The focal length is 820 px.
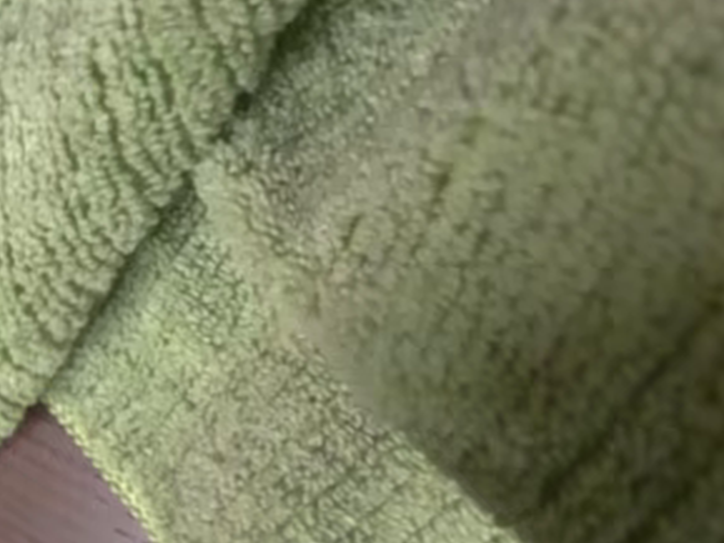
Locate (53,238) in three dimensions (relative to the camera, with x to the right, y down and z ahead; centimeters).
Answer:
(-4.4, -0.5, 11.1)

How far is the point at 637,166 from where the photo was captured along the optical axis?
0.069 metres

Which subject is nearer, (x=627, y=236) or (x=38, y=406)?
(x=627, y=236)

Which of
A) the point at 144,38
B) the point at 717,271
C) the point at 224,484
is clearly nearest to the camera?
the point at 717,271

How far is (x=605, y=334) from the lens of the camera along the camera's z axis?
0.073 meters

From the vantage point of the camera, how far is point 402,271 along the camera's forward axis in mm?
82

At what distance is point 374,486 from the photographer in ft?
0.411

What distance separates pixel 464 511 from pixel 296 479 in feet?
0.086

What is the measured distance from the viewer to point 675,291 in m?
0.069

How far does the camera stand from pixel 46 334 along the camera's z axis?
12.2cm

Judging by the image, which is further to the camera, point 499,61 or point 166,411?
point 166,411

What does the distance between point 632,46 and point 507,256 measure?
0.019 m

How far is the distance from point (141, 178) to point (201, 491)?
0.188 feet

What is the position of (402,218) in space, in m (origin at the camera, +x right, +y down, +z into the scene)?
(0.003, -0.005, 0.081)

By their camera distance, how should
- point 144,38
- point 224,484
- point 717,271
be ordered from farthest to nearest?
point 224,484 → point 144,38 → point 717,271

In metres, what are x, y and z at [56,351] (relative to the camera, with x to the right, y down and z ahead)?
(-0.050, 0.013, 0.126)

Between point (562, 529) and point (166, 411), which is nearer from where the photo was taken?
point (562, 529)

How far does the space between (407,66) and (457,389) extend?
0.146 feet

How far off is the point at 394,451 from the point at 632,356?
57 mm

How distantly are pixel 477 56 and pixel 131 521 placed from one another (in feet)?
0.367

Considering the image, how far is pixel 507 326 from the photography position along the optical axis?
77 mm

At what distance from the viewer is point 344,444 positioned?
4.96 inches

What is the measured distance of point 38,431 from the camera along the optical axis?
6.00 inches
